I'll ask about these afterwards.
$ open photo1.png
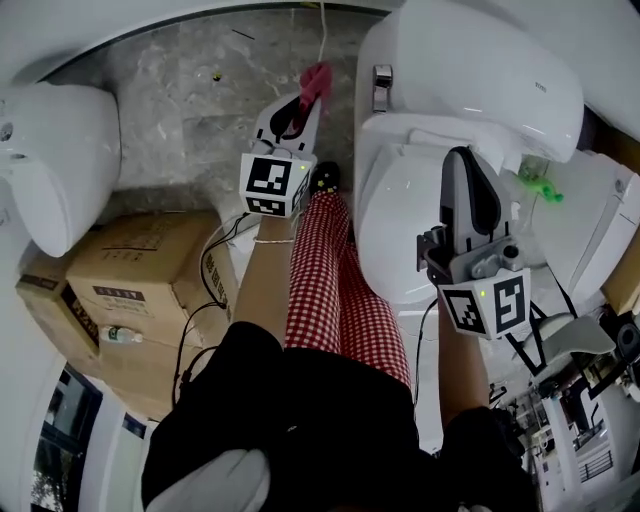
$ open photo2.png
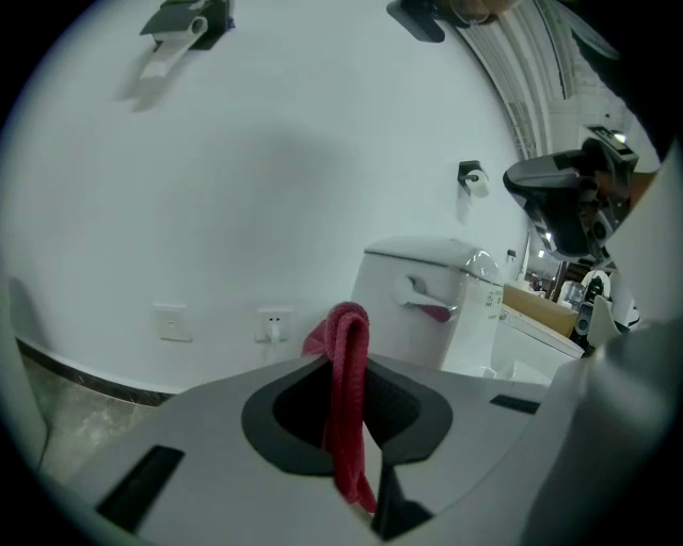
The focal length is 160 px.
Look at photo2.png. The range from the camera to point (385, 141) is 37.5 cm.
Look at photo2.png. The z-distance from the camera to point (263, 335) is 37.1 cm.
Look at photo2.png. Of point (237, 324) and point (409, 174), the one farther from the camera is point (409, 174).
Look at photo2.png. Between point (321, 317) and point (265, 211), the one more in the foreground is point (265, 211).
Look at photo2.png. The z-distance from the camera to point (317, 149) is 31.1 cm.
